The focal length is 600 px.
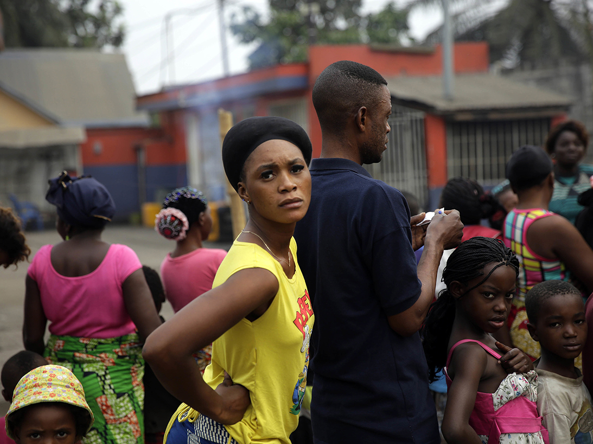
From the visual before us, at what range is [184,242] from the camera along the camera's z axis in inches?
142

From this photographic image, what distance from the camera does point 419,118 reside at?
1255 centimetres

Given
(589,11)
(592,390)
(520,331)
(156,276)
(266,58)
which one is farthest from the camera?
(266,58)

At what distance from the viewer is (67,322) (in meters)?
2.99

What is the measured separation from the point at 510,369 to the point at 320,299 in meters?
0.81

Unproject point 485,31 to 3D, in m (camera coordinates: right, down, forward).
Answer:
(6.03, -6.08, 18.98)

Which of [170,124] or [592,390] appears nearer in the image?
[592,390]

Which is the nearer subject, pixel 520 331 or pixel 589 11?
pixel 520 331

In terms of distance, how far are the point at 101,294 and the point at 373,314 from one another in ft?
5.06

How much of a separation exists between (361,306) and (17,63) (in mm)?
22838

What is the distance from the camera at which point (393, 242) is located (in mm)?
1864

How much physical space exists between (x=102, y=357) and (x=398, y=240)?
1804 mm

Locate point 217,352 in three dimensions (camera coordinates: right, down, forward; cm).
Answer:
(-23, 39, 178)

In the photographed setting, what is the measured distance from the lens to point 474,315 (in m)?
2.32

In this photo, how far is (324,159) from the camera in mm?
2090

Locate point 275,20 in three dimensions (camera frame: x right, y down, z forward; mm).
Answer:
(-793, -7687, 22785)

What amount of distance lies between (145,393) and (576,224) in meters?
2.72

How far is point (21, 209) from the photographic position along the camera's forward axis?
57.8 feet

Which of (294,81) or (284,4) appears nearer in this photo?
(294,81)

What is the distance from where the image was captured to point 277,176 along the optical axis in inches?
67.5

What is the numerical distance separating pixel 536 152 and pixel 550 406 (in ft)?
4.58

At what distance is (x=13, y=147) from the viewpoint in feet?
61.2

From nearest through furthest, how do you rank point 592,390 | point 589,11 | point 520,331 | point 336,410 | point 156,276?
point 336,410, point 592,390, point 520,331, point 156,276, point 589,11
